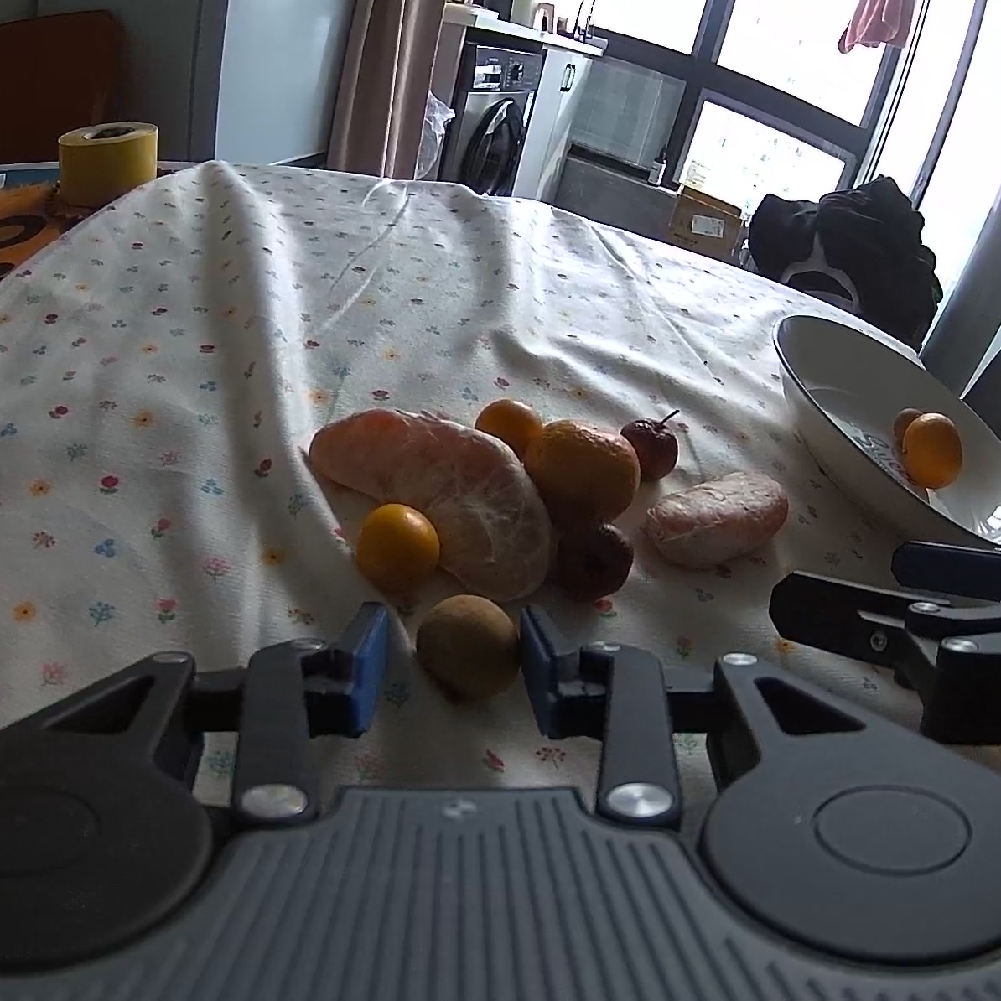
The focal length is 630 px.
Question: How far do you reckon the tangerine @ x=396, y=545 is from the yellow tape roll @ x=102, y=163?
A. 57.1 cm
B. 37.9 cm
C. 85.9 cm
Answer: B

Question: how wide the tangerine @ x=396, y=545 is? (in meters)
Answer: 0.024 m

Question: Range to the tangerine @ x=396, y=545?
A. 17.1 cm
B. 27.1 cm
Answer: A

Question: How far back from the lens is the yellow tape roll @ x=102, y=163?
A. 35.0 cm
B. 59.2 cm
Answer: A

